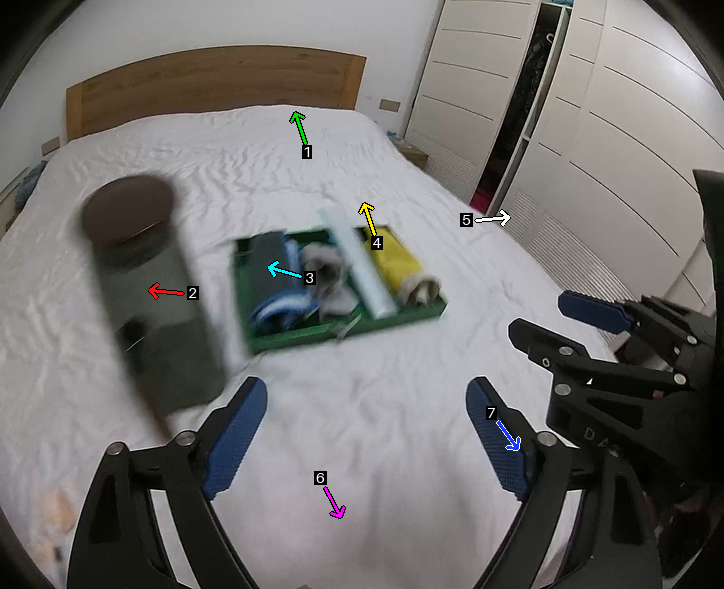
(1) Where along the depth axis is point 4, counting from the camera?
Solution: about 64.6 centimetres
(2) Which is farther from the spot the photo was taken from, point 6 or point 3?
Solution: point 3
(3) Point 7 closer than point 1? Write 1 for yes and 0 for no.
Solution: 1
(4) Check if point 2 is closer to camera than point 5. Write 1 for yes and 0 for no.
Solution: 1
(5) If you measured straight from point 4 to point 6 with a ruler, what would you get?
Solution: about 62.7 centimetres
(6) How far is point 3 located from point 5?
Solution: about 145.8 centimetres
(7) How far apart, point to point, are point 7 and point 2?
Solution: about 23.0 centimetres
